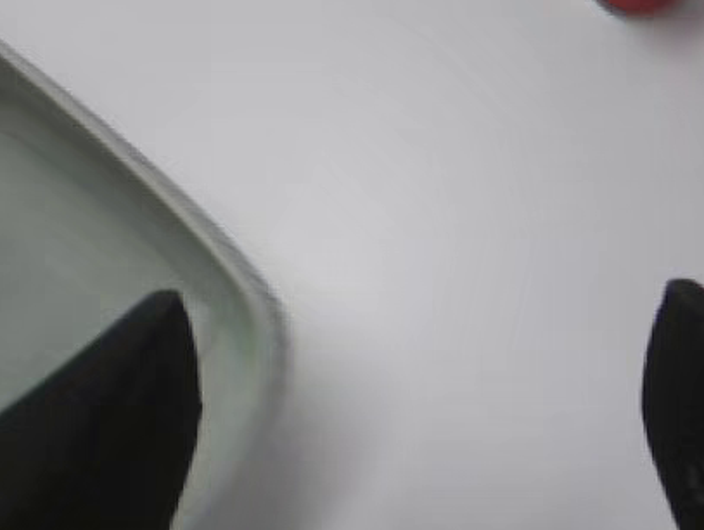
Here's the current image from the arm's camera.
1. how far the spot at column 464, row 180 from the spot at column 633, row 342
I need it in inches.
Around 4.0 in.
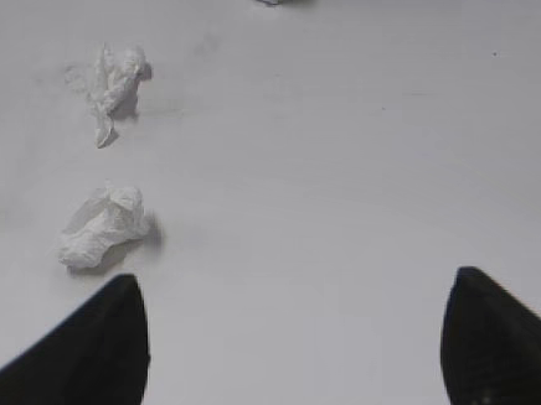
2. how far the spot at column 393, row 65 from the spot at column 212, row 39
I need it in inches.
Around 6.1 in.
